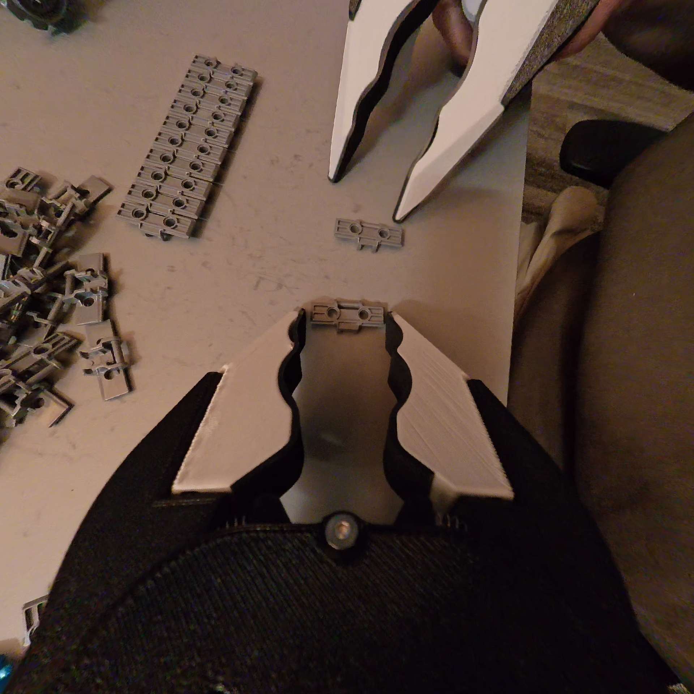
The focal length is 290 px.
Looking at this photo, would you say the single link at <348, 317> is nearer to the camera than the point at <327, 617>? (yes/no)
no
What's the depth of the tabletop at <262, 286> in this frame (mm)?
approximately 155 mm
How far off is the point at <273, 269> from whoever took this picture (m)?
approximately 0.16 m
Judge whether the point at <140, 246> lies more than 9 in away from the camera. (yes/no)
no
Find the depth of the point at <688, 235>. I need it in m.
approximately 0.14 m
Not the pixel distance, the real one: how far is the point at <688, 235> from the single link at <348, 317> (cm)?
approximately 17 cm
